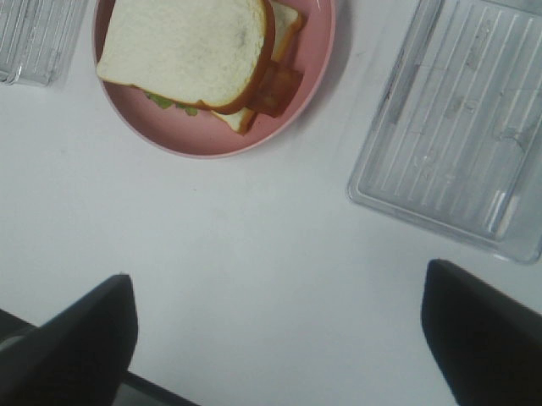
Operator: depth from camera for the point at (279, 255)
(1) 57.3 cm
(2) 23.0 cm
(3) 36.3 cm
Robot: 3
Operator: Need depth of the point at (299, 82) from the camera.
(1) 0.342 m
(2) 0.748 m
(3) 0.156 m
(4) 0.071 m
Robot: 1
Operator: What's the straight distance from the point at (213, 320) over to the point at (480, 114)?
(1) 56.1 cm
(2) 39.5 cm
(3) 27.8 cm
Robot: 3
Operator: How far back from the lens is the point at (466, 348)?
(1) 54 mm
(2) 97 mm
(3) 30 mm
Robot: 2
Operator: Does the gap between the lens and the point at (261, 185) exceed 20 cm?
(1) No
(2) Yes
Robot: 2
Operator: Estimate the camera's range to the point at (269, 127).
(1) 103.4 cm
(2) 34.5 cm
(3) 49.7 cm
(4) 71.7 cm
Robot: 2
